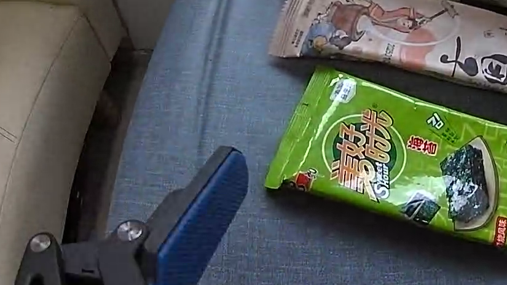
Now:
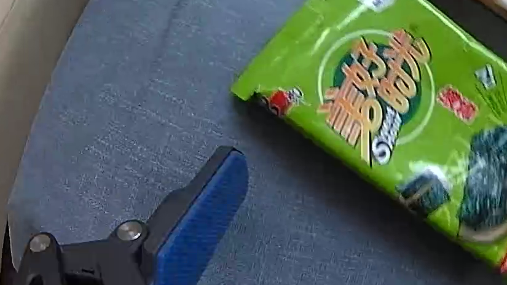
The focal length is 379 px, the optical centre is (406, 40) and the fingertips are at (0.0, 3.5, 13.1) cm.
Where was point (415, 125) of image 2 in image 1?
[398, 168]
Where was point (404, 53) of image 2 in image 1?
[374, 124]
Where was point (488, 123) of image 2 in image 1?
[448, 151]
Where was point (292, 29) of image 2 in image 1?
[292, 132]
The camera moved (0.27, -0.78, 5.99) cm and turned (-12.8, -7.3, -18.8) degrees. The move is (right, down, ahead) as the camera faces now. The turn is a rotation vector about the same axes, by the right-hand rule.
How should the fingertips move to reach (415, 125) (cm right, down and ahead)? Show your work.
Same point in image 1: (398, 168)
Lens distortion: too large to triangulate
Depth by eye: about 12.8 cm
Right of the camera = (x - centre x) * depth / focal length = (415 - 406) * 12.8 / 379 = 0.3 cm
Down from the camera = (y - centre y) * depth / focal length = (125 - 40) * 12.8 / 379 = 2.9 cm
From the fingertips = (right, down, depth) - fingertips = (0.3, 2.9, 12.8) - (0.0, 3.5, 13.1) = (0.3, -0.6, -0.3) cm
Between the fingers? yes
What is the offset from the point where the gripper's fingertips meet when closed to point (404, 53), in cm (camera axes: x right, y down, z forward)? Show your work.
Same point in image 1: (374, 124)
Lens distortion: too large to triangulate
Depth by eye: about 13.9 cm
Right of the camera = (x - centre x) * depth / focal length = (404 - 406) * 13.9 / 379 = -0.1 cm
Down from the camera = (y - centre y) * depth / focal length = (53 - 40) * 13.9 / 379 = 0.5 cm
From the fingertips = (right, down, depth) - fingertips = (-0.1, 0.5, 13.9) - (0.0, 3.5, 13.1) = (-0.1, -3.0, 0.8) cm
Between the fingers? no
